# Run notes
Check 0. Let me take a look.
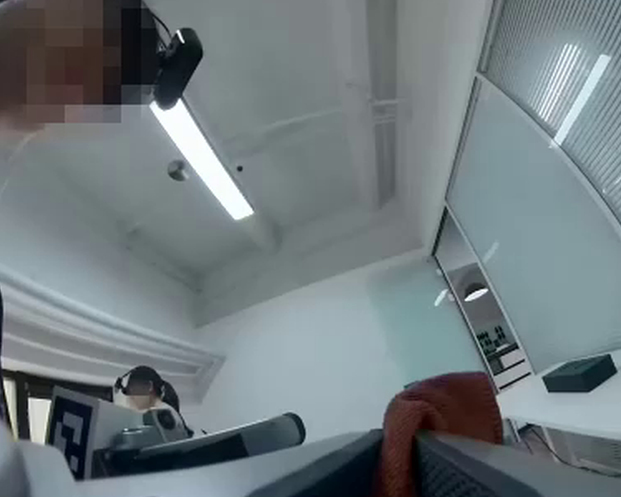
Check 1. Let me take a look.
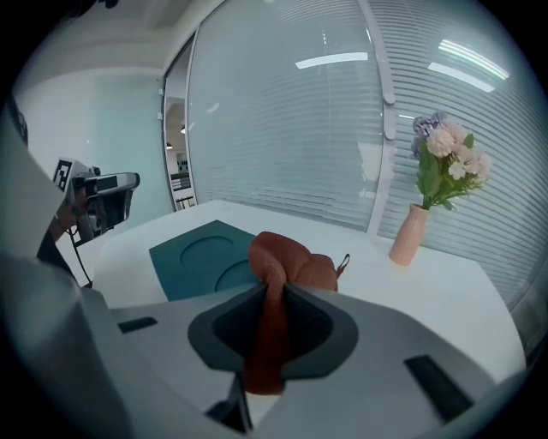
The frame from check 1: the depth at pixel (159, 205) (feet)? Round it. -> 4 ft
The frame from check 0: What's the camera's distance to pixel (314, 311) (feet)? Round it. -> 9 ft
